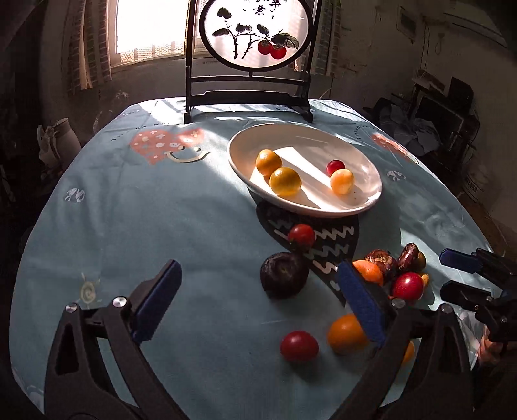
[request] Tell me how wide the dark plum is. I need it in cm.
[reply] 4.5
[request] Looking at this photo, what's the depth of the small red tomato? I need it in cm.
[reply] 29.6
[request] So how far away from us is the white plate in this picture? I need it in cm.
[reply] 38.9
